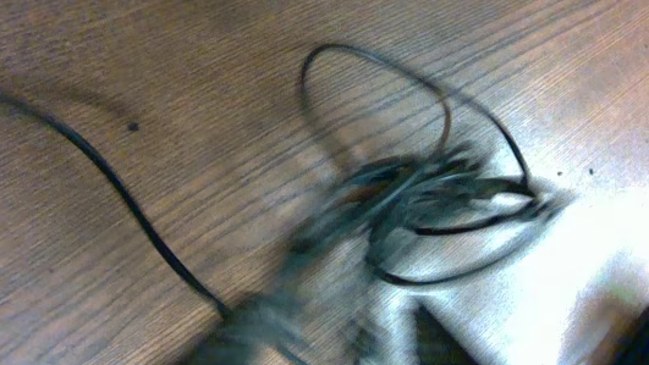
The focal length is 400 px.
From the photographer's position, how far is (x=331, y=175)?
0.196m

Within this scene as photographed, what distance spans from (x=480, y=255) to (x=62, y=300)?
0.227 meters

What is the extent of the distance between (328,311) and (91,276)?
110 millimetres

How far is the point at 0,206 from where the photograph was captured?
0.455 ft

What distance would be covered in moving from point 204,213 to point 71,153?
5.3 cm

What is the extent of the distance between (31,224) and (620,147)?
39.7cm

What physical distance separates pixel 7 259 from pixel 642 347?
1.654 feet

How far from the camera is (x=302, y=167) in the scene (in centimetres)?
18.8

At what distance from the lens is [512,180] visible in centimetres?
26.1

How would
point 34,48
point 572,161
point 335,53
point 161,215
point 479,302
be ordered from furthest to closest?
1. point 572,161
2. point 479,302
3. point 335,53
4. point 161,215
5. point 34,48

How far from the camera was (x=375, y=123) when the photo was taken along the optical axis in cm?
20.3

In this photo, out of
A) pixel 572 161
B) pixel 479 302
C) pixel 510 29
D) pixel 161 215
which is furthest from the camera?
pixel 572 161

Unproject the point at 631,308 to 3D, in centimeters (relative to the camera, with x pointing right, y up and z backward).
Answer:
(30.0, -12.3, -37.4)

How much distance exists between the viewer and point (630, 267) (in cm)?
36.0

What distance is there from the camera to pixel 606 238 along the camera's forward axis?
0.331 meters

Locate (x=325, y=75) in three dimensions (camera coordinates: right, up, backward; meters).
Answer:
(0.001, 0.051, -0.186)

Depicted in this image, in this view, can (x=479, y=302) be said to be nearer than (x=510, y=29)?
No

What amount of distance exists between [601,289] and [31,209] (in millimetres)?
411

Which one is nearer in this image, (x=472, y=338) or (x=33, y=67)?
(x=33, y=67)

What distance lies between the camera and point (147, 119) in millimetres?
155

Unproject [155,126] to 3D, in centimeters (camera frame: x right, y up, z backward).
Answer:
(-6.5, 2.2, -15.7)

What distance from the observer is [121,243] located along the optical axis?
15.8 centimetres
